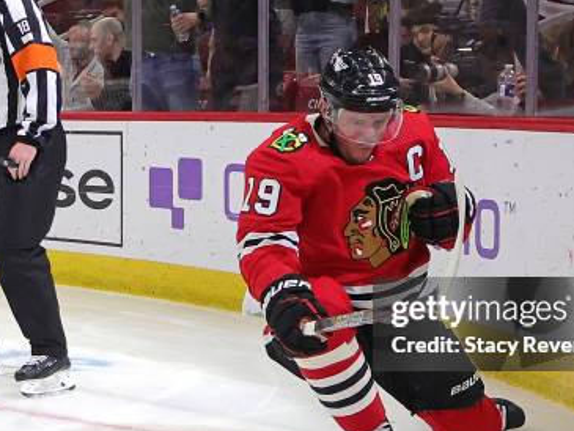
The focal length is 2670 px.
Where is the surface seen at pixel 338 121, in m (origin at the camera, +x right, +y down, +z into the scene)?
(0.10, -0.18, 5.11)

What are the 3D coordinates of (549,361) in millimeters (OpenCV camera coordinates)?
(727, 403, 7387)

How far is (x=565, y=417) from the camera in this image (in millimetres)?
6891

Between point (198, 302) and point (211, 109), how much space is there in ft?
2.98

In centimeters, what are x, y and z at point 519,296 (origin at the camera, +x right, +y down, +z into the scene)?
(68, 24, 779)

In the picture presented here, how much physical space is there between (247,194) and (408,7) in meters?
4.35

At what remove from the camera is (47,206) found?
736 cm

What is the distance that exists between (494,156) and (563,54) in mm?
429

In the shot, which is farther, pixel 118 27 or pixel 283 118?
pixel 118 27

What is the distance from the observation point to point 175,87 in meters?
11.5

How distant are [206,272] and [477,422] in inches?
190

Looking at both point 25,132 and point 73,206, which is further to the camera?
point 73,206

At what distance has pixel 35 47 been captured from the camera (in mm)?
7254

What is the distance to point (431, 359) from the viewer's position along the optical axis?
18.5 feet

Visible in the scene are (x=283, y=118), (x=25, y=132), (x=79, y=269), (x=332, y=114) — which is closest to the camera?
(x=332, y=114)

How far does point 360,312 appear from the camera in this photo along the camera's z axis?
203 inches

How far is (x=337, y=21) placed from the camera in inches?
406

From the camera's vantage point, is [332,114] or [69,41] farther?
[69,41]

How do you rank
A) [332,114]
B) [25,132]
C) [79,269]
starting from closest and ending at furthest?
[332,114], [25,132], [79,269]

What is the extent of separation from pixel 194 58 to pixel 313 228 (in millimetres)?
5984

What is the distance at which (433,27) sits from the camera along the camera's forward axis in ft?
30.9

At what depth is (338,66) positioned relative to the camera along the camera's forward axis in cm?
512

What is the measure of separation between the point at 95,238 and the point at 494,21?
322cm
